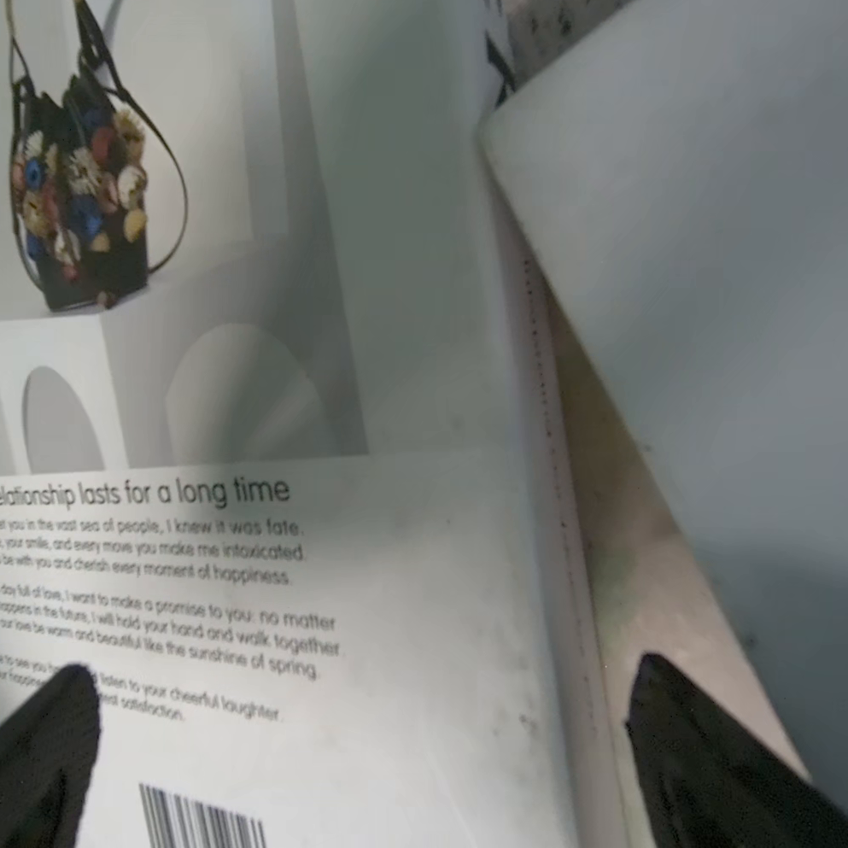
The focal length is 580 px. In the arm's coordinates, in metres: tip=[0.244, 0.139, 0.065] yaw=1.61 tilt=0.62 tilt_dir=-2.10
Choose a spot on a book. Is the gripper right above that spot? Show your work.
Book: pixel (172, 31)
Where the gripper would land: (377, 655)
Error right in the image ≈ -0.041 m
Error up in the image ≈ 0.104 m
Image right, in the arm's axes = (cos(yaw), sin(yaw)) = (cos(1.61), sin(1.61)) = (-0.039, 0.999)
Image up, in the arm's axes = (-sin(yaw), cos(yaw)) = (-0.999, -0.039)
Move = error right * image right + error up * image up = -0.041 * (-0.039, 0.999) + 0.104 * (-0.999, -0.039) = (-0.102, -0.045) m
Goal = tip + move = (0.244, 0.139) + (-0.102, -0.045) = (0.142, 0.094) m
Length of the move = sqrt((-0.102)^2 + (-0.045)^2) = 0.111 m
Lined up (within 0.02 m)? 0.111 >= 0.02, so no
